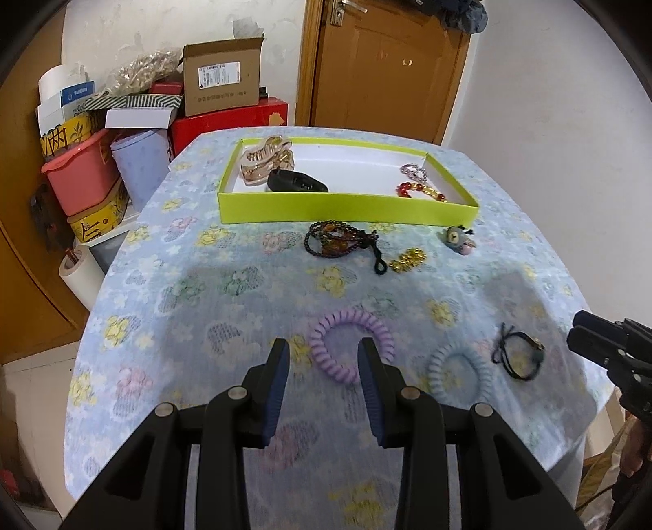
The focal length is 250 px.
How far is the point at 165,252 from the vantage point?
0.619ft

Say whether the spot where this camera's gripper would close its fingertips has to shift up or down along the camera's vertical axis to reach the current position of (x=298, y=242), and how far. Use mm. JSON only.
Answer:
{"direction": "up", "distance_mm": 66}

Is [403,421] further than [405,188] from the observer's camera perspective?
No

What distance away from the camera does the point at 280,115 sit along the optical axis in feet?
2.347

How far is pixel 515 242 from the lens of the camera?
10.34 inches

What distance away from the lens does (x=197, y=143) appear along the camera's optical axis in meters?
0.359

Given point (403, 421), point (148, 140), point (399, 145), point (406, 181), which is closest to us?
point (403, 421)

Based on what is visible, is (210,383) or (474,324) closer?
(210,383)

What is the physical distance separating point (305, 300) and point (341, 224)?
8.3 cm

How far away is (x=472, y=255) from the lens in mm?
229

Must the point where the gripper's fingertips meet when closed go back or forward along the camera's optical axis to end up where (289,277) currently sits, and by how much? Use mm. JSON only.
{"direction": "forward", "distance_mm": 55}

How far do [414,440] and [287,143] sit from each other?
0.312m

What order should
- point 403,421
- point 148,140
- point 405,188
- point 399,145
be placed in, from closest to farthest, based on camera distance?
point 403,421 < point 405,188 < point 399,145 < point 148,140

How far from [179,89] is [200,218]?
24.23 inches

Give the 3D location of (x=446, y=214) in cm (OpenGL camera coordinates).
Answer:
(13.3, 6.9, -23.9)

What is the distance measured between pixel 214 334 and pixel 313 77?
3.380 ft

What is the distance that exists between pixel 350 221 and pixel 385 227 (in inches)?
1.41

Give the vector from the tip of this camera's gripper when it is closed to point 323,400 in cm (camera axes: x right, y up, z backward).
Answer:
(0.1, -3.4, 0.0)

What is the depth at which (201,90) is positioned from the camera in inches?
20.94

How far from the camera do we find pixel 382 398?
7.6cm

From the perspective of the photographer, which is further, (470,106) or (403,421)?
(470,106)

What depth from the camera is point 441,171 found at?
300 millimetres

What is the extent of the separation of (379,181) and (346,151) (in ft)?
0.232

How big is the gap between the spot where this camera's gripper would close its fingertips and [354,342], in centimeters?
3.4

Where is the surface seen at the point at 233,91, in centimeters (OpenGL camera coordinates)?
(-27.7, 58.8, -58.6)

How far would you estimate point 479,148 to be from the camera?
1.079 m

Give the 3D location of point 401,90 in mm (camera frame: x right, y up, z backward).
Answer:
(379, 900, -896)
